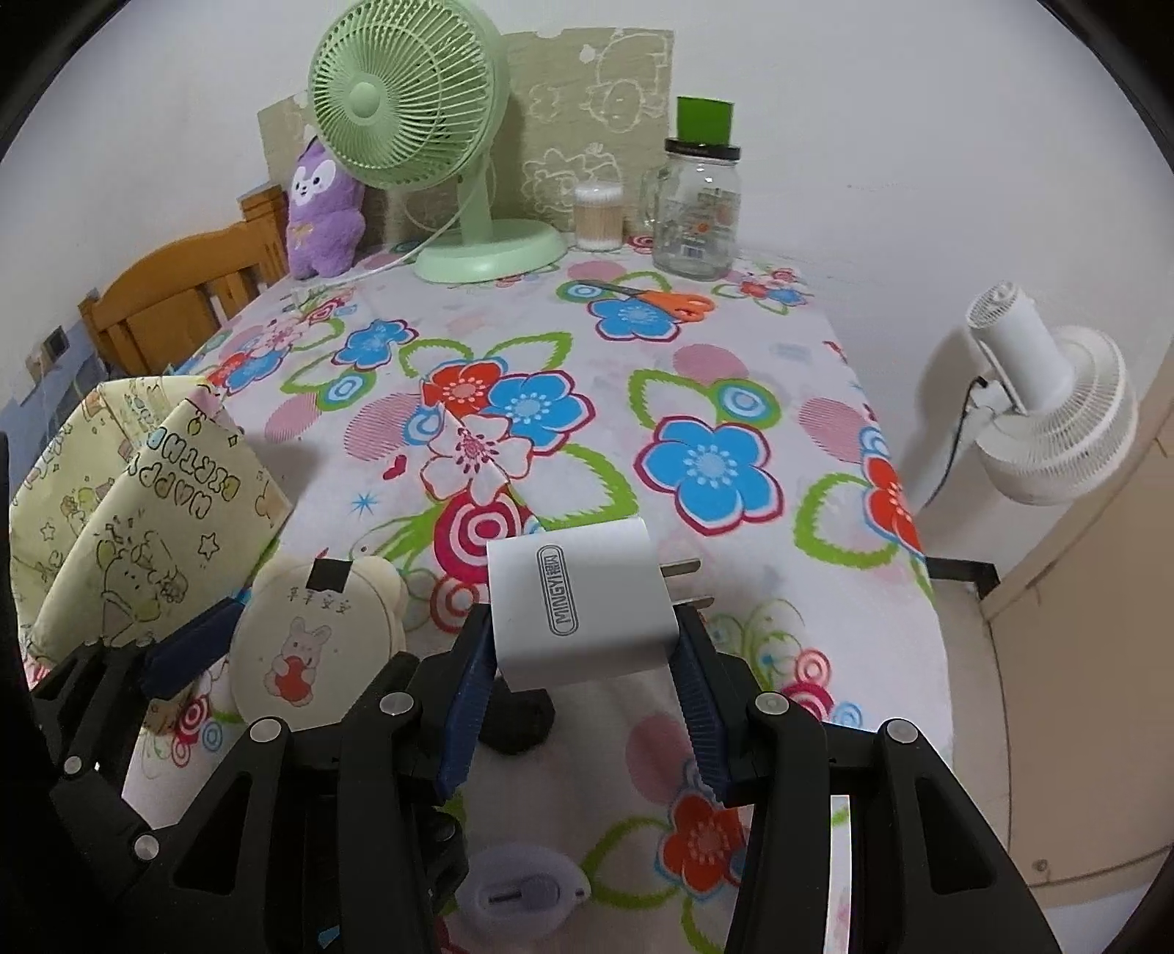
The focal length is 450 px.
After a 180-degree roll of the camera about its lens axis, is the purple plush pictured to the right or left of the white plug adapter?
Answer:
Right
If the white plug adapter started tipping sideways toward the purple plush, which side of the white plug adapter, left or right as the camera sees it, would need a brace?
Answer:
Left
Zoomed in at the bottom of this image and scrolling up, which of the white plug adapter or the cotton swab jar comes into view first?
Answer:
The white plug adapter
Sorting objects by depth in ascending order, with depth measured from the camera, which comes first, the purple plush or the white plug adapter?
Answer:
The white plug adapter
